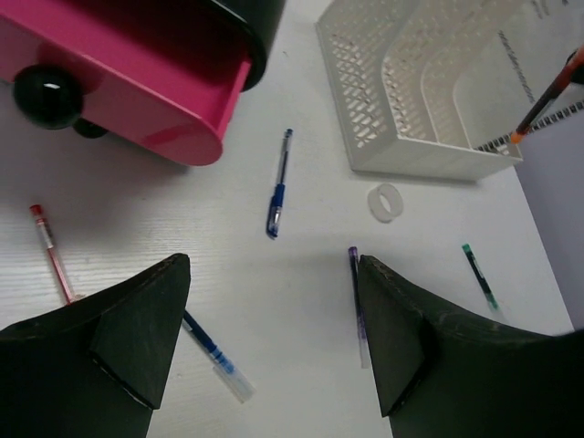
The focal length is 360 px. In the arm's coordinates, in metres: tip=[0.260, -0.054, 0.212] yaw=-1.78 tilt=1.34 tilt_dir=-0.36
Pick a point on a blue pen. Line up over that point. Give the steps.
Blue pen: at (225, 370)
Spot straight below the gripper: (154, 322)
Offset right in the image ≈ 0.068 m
Offset up in the image ≈ -0.038 m
Image right, in the arm's axes = (cos(yaw), sin(yaw)) = (cos(-1.78), sin(-1.78)) = (-0.208, -0.978)
Image up, in the arm's axes = (-sin(yaw), cos(yaw)) = (0.978, -0.208)
Move = offset right · image right + offset up · image up = 0.068 · (-0.208, -0.978) + (-0.038) · (0.978, -0.208) = (-0.051, -0.059) m
Goal = tip + move = (0.260, -0.054) + (-0.051, -0.059) = (0.209, -0.113) m
Length of the move = √((-0.051)² + (-0.059)²) = 0.078 m
Lined up before moving (within 0.02 m)? 0.078 ≥ 0.02, so no
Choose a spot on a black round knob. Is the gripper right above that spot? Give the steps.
Black round knob: at (47, 95)
Spot straight below the gripper: (154, 322)
Offset right in the image ≈ -0.100 m
Offset up in the image ≈ 0.079 m
Image right, in the arm's axes = (cos(yaw), sin(yaw)) = (cos(-1.78), sin(-1.78)) = (-0.208, -0.978)
Image up, in the arm's axes = (-sin(yaw), cos(yaw)) = (0.978, -0.208)
Move = offset right · image right + offset up · image up = -0.100 · (-0.208, -0.978) + 0.079 · (0.978, -0.208) = (0.098, 0.081) m
Goal = tip + move = (0.260, -0.054) + (0.098, 0.081) = (0.358, 0.027) m
Length of the move = √(0.098² + 0.081²) = 0.127 m
Lined up (within 0.02 m)? 0.127 ≥ 0.02, so no
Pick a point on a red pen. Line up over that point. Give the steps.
Red pen: at (46, 233)
Spot straight below the gripper: (154, 322)
Offset right in the image ≈ -0.096 m
Offset up in the image ≈ 0.061 m
Image right, in the arm's axes = (cos(yaw), sin(yaw)) = (cos(-1.78), sin(-1.78)) = (-0.208, -0.978)
Image up, in the arm's axes = (-sin(yaw), cos(yaw)) = (0.978, -0.208)
Move = offset right · image right + offset up · image up = -0.096 · (-0.208, -0.978) + 0.061 · (0.978, -0.208) = (0.080, 0.081) m
Goal = tip + move = (0.260, -0.054) + (0.080, 0.081) = (0.340, 0.027) m
Length of the move = √(0.080² + 0.081²) = 0.114 m
Lined up before moving (within 0.02 m)? 0.114 ≥ 0.02, so no
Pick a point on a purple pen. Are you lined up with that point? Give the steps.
Purple pen: at (353, 250)
Spot straight below the gripper: (154, 322)
Offset right in the image ≈ 0.228 m
Offset up in the image ≈ 0.106 m
Image right, in the arm's axes = (cos(yaw), sin(yaw)) = (cos(-1.78), sin(-1.78)) = (-0.208, -0.978)
Image up, in the arm's axes = (-sin(yaw), cos(yaw)) = (0.978, -0.208)
Move = offset right · image right + offset up · image up = 0.228 · (-0.208, -0.978) + 0.106 · (0.978, -0.208) = (0.056, -0.245) m
Goal = tip + move = (0.260, -0.054) + (0.056, -0.245) = (0.316, -0.299) m
Length of the move = √(0.056² + (-0.245)²) = 0.251 m
Lined up (within 0.02 m)? 0.251 ≥ 0.02, so no
